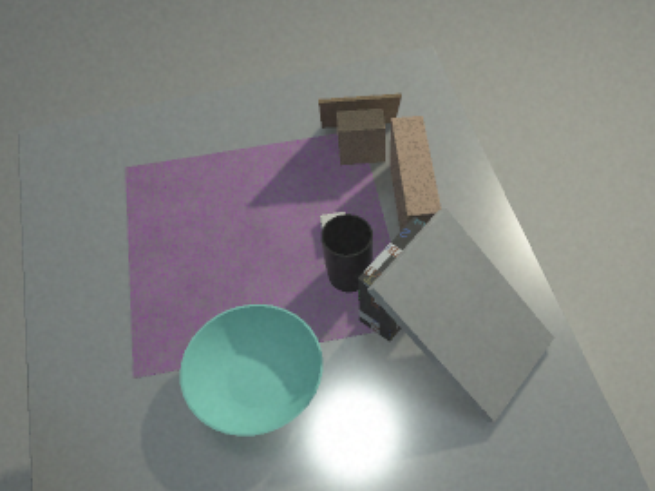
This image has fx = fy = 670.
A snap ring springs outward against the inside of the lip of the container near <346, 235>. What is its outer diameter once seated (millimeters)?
60
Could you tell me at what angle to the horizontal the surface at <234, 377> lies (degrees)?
1
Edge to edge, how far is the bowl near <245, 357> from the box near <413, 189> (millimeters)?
179
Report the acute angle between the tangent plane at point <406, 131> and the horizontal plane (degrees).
0
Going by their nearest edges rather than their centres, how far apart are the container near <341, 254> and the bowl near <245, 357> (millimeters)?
77
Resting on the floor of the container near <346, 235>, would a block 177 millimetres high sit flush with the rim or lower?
No
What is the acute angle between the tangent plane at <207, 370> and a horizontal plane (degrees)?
43
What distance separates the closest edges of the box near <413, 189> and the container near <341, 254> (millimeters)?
48
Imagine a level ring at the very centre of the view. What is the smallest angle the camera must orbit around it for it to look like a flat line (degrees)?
56
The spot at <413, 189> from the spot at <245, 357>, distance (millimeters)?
309
